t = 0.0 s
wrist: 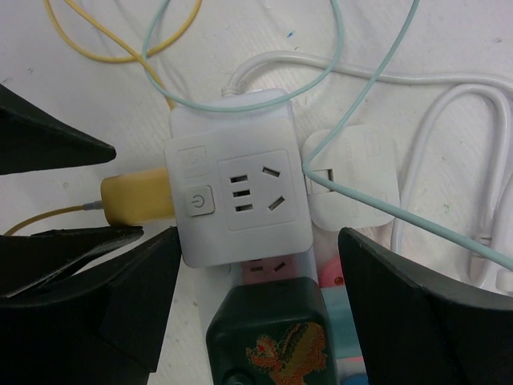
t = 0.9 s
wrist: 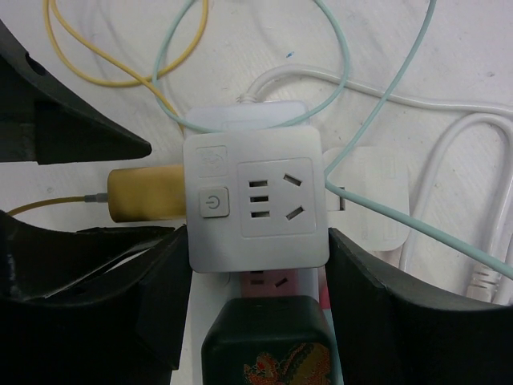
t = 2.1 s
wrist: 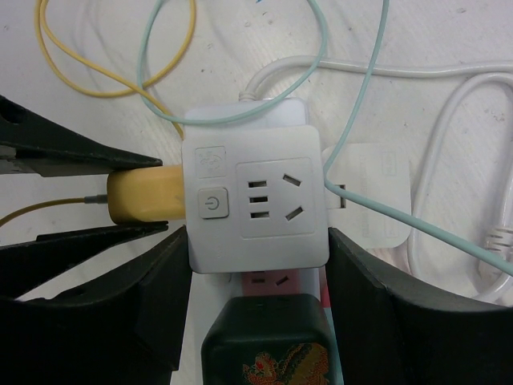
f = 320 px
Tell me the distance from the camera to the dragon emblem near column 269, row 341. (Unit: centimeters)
From the viewpoint of this photo, the dragon emblem near column 269, row 341 is 13.1 cm away.
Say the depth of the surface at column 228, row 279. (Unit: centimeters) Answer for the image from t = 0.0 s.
The range from the camera to the surface at column 228, row 279 is 22.8 cm.
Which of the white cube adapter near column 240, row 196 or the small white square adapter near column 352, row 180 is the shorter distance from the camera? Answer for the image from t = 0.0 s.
Of the white cube adapter near column 240, row 196 and the small white square adapter near column 352, row 180, the lower depth value goes to the white cube adapter.
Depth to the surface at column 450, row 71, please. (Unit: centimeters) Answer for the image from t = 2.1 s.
The camera sees the surface at column 450, row 71 at a depth of 20.5 cm.
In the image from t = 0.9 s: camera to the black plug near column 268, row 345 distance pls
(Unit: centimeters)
The camera depth at the black plug near column 268, row 345 is 13.1 cm.
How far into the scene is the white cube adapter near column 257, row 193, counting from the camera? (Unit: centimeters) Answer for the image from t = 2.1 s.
The depth of the white cube adapter near column 257, row 193 is 13.1 cm.
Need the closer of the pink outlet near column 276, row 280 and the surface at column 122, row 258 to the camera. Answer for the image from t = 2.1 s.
Of the pink outlet near column 276, row 280 and the surface at column 122, row 258, the lower depth value goes to the pink outlet near column 276, row 280.
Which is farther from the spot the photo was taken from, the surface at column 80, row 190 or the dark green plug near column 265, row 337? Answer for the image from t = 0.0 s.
Depth comparison of the surface at column 80, row 190 and the dark green plug near column 265, row 337: the farther is the surface at column 80, row 190.
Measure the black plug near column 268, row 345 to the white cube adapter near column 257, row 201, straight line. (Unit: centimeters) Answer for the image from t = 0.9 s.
Going straight from the black plug near column 268, row 345 to the white cube adapter near column 257, row 201 covers 6.1 cm.
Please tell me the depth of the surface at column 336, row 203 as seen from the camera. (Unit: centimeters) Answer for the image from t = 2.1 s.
Judging by eye, the surface at column 336, row 203 is 20.8 cm from the camera.
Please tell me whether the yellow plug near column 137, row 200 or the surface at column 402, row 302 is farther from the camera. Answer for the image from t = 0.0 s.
Of the yellow plug near column 137, row 200 and the surface at column 402, row 302, the one sitting further away is the yellow plug near column 137, row 200.
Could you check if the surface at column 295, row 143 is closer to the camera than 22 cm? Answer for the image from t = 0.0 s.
yes
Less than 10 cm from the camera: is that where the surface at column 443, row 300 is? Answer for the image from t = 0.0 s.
yes
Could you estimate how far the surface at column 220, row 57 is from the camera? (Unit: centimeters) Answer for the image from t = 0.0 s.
The camera depth at the surface at column 220, row 57 is 22.4 cm.
